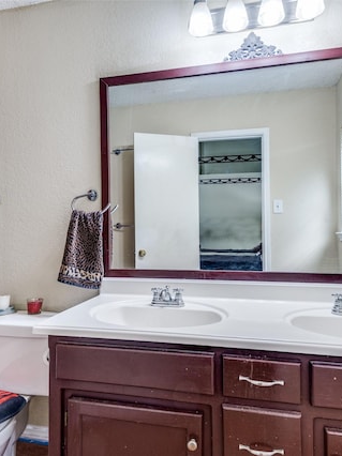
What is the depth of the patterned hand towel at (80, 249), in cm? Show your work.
Endpoints: (97, 210), (81, 287)
True span ≈ 37.6 cm
Span in pixels = sqrt((97 - 81)^2 + (287 - 210)^2) = 79 px
Focal length ≈ 320 px
Distance = focal length * true span / span in pixels = 320 * 37.6 / 79 = 152.3 cm
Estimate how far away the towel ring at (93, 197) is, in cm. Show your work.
Endpoints: (70, 204), (117, 206)
True span ≈ 24.2 cm
Span in pixels = sqrt((117 - 70)^2 + (206 - 204)^2) = 47 px
Distance = focal length * true span / span in pixels = 320 * 24.2 / 47 = 164.8 cm
